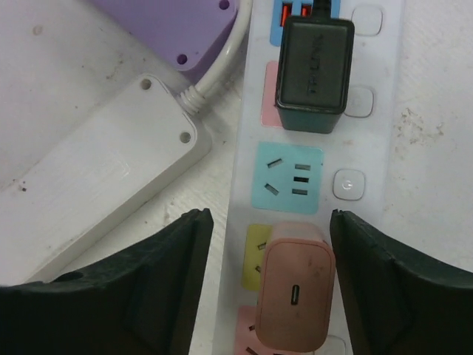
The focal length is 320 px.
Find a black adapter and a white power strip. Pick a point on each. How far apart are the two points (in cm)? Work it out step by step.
Black adapter: at (312, 70), depth ≈ 11.5 cm
White power strip: at (98, 170), depth ≈ 17.1 cm
Offset across the image ≈ 11.4 cm
Depth offset = 17.1 - 11.5 = 5.6 cm
Distance = √(offset across the image² + depth offset²) = √(11.4² + 5.6²) = 12.7 cm
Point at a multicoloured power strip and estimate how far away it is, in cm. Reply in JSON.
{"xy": [379, 148], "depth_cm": 16.0}
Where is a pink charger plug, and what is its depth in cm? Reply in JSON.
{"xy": [295, 292], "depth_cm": 12.0}
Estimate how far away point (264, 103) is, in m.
0.165
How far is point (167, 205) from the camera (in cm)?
19.9
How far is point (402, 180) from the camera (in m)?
0.187
